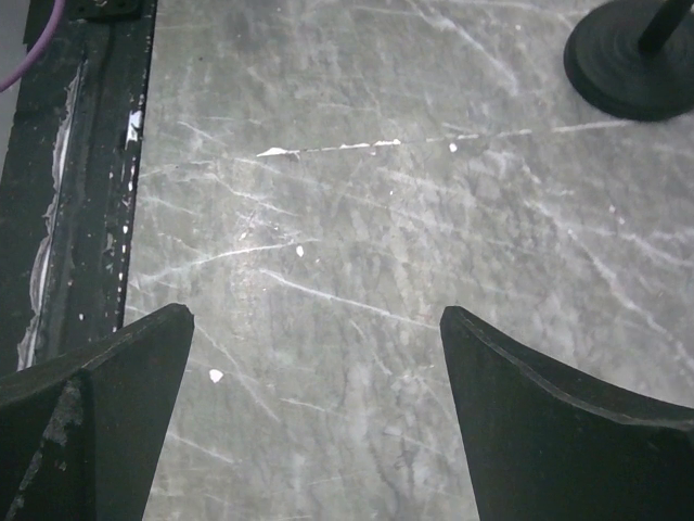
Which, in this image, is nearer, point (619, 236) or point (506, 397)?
point (506, 397)

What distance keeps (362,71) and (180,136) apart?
0.163 meters

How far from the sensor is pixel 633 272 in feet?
1.075

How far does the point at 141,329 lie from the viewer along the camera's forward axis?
0.377ft

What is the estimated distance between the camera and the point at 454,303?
1.083 feet

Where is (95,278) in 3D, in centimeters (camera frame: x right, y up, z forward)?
(-19.4, -1.4, 35.4)

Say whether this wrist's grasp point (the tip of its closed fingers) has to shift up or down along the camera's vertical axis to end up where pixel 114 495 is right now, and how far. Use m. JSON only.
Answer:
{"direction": "down", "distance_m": 0.032}

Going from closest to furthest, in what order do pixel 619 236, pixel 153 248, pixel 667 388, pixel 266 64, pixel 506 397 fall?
pixel 506 397, pixel 667 388, pixel 619 236, pixel 153 248, pixel 266 64

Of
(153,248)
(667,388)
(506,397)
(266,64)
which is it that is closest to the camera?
(506,397)

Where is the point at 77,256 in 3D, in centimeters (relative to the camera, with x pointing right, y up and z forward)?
(-21.2, 0.3, 36.0)

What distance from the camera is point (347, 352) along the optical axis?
1.066 feet

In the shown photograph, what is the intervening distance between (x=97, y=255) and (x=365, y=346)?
0.220 m

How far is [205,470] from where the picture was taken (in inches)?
12.12

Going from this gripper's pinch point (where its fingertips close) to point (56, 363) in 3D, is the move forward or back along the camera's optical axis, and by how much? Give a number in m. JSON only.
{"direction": "back", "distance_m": 0.054}

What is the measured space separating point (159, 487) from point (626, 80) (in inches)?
17.38

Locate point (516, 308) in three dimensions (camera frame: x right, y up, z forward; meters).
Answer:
(0.116, -0.033, 0.326)

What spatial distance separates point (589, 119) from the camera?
0.366 m

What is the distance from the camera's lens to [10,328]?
0.343m

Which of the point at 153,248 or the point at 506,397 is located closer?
the point at 506,397

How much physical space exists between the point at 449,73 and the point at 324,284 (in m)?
0.204

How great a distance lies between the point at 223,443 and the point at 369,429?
0.321ft

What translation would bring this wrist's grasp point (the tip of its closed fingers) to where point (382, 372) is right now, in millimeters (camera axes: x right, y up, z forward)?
(35, -58, 170)

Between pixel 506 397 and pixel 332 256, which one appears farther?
pixel 332 256

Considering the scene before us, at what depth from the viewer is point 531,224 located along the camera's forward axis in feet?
1.128

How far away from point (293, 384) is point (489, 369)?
23.4 cm

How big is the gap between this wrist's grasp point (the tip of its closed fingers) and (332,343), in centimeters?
18.3

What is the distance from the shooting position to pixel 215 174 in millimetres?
376
